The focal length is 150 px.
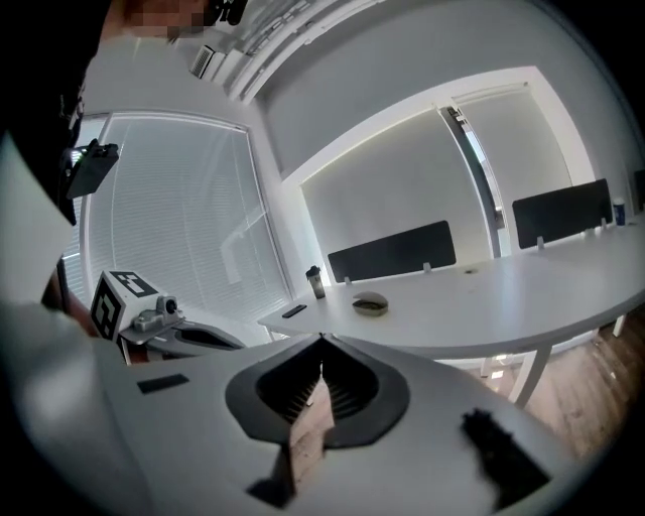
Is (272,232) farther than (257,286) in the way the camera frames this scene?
Yes

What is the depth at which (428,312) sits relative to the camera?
423 mm

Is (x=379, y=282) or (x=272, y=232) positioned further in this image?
(x=272, y=232)

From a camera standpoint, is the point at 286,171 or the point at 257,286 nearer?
the point at 257,286

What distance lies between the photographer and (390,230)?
40.26 inches

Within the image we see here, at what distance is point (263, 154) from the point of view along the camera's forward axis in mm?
1205

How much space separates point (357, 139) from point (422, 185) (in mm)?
596

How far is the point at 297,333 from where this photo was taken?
24.16 inches

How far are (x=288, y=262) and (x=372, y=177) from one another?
3.005 ft

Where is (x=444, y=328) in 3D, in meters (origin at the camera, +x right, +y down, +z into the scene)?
(0.322, 0.188, 0.323)

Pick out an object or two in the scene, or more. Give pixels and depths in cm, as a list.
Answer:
- case (370, 301): 58.4 cm

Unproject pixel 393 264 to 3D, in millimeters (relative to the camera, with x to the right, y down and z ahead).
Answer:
(415, 41, 870)

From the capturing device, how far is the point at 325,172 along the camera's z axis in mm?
1234

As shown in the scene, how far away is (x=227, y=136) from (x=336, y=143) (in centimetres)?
94.4

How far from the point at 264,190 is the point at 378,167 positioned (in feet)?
2.99

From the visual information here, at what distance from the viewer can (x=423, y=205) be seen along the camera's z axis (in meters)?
0.86

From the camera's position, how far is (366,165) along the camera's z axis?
1020mm

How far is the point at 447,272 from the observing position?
2.125 feet
